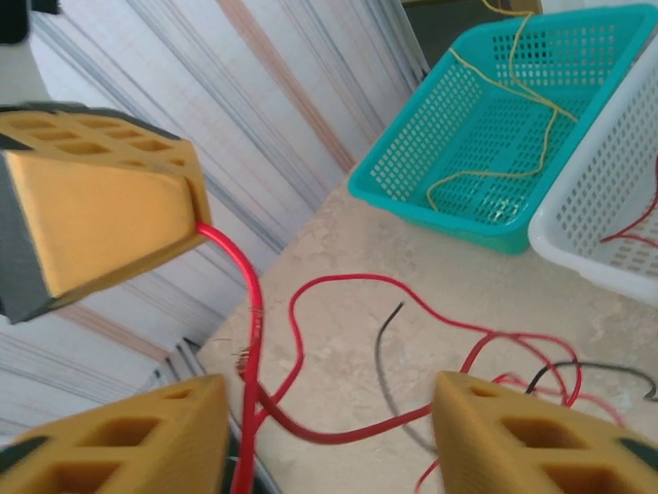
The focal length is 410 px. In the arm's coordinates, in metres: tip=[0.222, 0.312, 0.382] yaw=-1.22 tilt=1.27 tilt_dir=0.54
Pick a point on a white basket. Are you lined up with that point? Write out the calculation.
White basket: at (604, 187)
Spot straight below the gripper: below the image
Error right in the image ≈ 0.152 m
Error up in the image ≈ 0.291 m
Image right, in the arm's axes = (cos(yaw), sin(yaw)) = (cos(-1.22), sin(-1.22)) = (0.344, -0.939)
Image up, in the arm's axes = (-sin(yaw), cos(yaw)) = (0.939, 0.344)
Move = error right × image right + error up × image up = 0.152 × (0.344, -0.939) + 0.291 × (0.939, 0.344) = (0.326, -0.043) m
New position = tip + move = (0.222, 0.312) + (0.326, -0.043) = (0.548, 0.269) m
Distance to move = √(0.326² + (-0.043)²) = 0.329 m
Lined up (within 0.02 m)? 0.329 ≥ 0.02, so no
